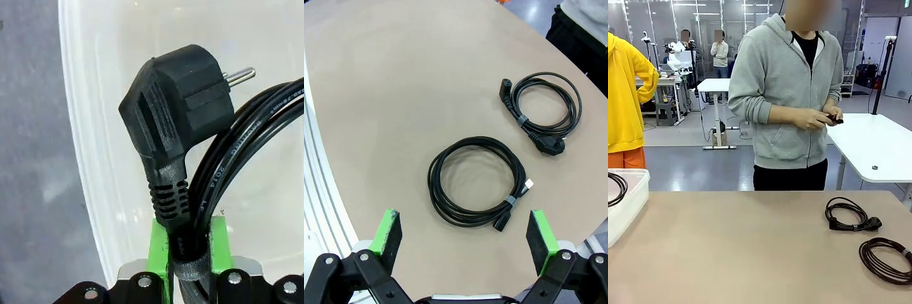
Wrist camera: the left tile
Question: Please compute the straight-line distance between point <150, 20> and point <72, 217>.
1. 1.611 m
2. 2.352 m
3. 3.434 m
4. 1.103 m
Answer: 4

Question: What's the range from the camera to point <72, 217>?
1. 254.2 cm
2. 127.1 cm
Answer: 2

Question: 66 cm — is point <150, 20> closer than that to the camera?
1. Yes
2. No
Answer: 1

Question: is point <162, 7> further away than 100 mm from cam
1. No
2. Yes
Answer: 2

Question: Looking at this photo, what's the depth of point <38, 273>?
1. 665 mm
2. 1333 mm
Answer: 2

